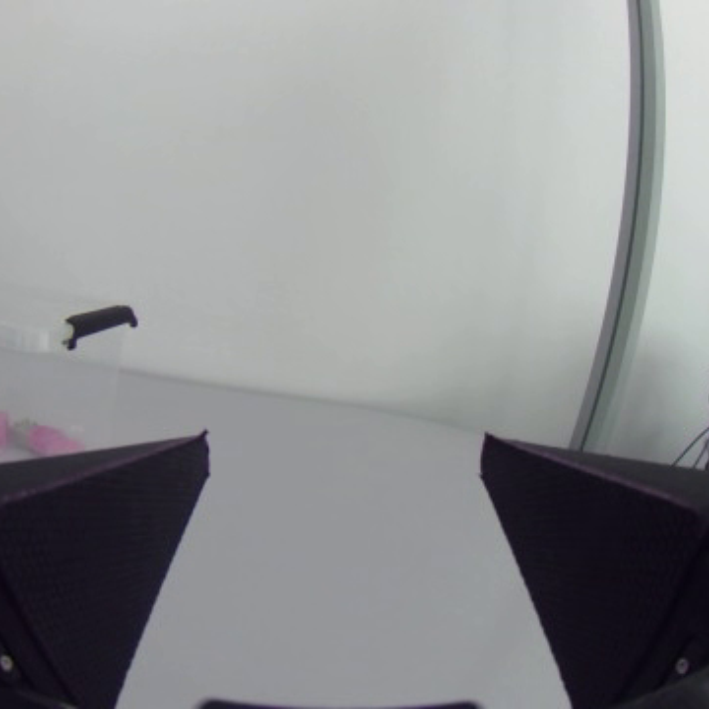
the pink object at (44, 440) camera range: 293mm
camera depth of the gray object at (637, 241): 613mm
